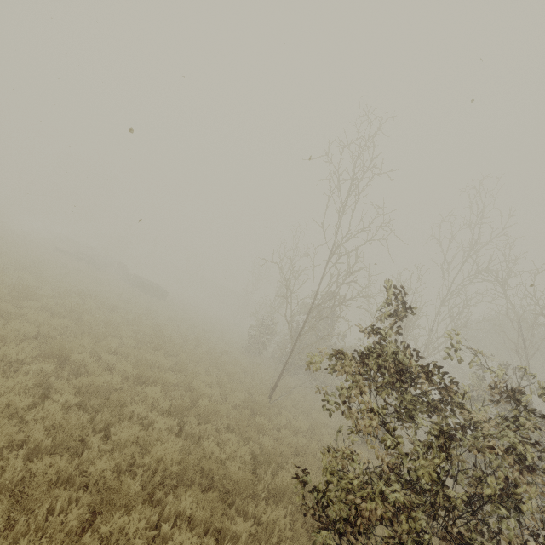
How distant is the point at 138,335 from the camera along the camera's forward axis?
12.9 metres

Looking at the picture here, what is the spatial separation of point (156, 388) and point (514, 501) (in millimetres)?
7497

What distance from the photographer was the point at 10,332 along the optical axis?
22.2 ft

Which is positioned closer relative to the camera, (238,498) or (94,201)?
(238,498)

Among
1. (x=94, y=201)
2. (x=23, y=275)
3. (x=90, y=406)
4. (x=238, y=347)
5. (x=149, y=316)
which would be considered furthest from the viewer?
(x=94, y=201)

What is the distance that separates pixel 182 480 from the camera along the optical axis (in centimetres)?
535

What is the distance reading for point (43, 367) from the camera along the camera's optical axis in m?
6.21

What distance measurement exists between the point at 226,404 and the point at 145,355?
3.53 m

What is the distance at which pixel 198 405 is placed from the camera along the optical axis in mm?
8531

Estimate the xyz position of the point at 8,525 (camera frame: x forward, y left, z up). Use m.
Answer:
(3.22, 3.13, -3.00)

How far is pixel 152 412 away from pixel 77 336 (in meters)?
4.89

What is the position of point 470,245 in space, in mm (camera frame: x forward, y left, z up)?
(16766, -12181, 1650)

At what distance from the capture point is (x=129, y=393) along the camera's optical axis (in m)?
7.16

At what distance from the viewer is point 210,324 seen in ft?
91.4

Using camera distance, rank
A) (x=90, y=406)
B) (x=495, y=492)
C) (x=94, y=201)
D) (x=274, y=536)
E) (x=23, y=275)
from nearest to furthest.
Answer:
(x=495, y=492) → (x=274, y=536) → (x=90, y=406) → (x=23, y=275) → (x=94, y=201)

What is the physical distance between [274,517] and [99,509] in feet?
9.60

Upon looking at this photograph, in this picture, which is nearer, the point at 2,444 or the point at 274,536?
the point at 2,444

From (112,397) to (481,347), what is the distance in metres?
32.5

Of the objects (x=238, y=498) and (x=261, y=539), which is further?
(x=238, y=498)
